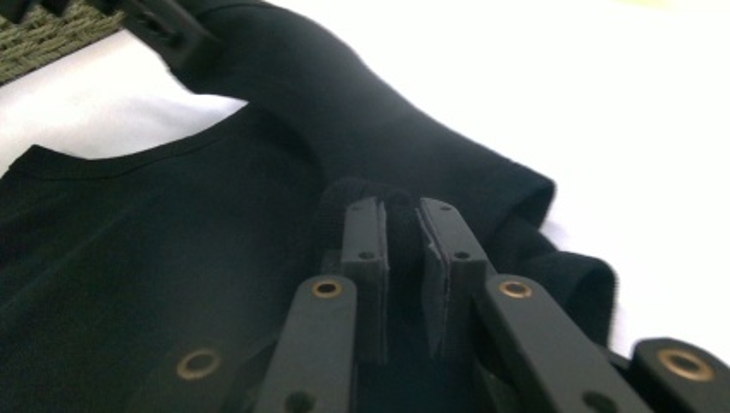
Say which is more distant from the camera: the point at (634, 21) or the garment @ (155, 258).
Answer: the point at (634, 21)
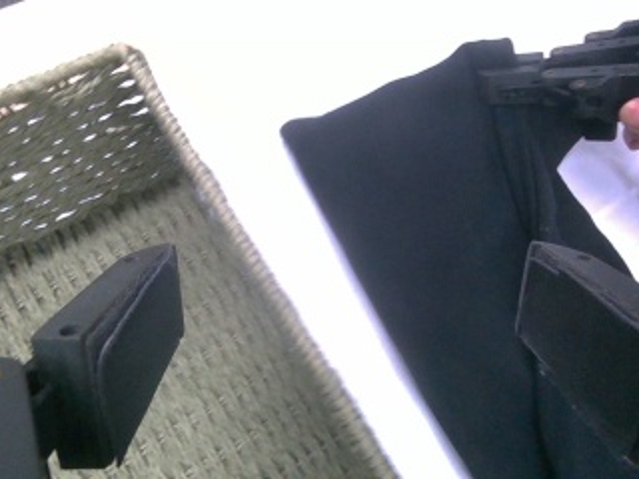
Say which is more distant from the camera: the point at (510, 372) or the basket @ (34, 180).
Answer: the point at (510, 372)
